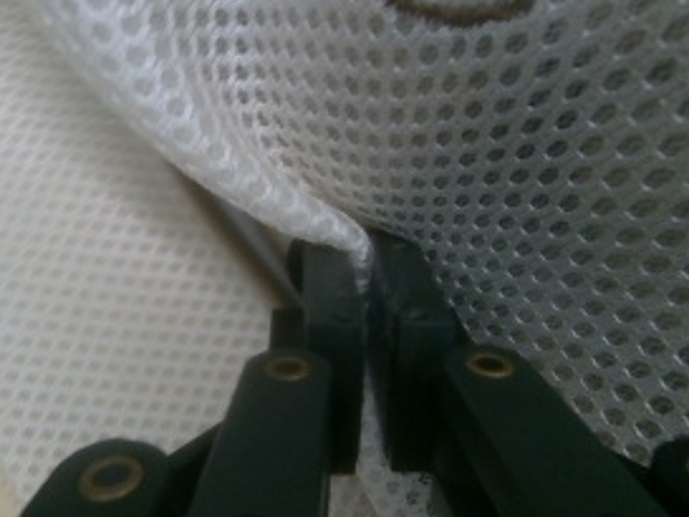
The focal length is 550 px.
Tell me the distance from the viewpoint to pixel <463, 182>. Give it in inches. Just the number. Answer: 4.3
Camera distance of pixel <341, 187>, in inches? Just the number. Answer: 4.0
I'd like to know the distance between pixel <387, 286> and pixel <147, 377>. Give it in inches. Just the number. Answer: 2.1
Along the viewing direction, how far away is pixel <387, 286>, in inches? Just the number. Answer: 3.3
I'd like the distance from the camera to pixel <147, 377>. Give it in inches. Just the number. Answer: 4.1
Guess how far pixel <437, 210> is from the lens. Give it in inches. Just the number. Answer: 4.0
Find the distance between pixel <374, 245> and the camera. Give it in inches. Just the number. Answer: 3.9
